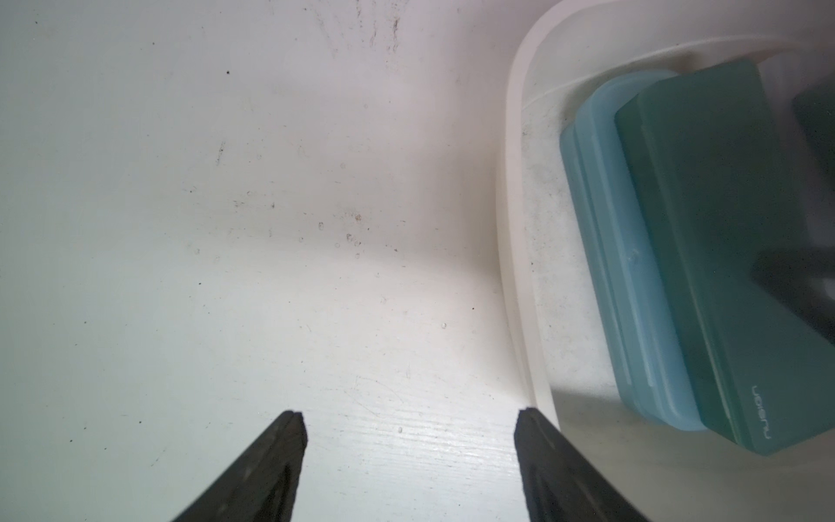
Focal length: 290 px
light blue case position in the image - (601, 248)
